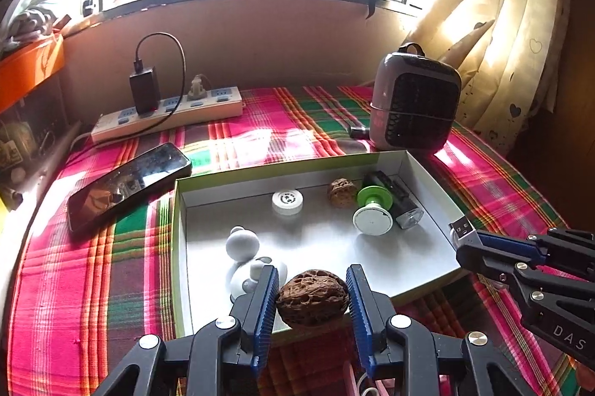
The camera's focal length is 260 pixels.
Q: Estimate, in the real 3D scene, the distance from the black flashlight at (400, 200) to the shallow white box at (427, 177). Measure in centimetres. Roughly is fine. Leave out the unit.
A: 5
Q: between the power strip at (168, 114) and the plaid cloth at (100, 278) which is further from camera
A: power strip
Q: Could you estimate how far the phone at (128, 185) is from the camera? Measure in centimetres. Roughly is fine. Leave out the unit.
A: 23
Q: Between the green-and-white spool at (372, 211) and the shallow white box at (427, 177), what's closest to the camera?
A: green-and-white spool
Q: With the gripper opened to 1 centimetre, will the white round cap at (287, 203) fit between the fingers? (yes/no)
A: No
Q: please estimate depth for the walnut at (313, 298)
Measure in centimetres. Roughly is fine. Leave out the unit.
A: 10
